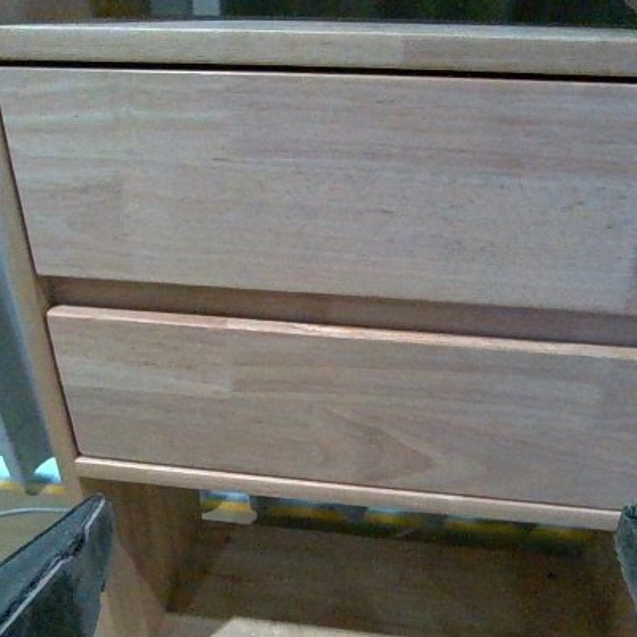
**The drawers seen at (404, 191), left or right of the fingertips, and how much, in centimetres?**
Just about 4.7 cm to the right.

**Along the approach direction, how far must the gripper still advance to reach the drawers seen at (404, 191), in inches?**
The drawers seen at (404, 191): 11.6 in.

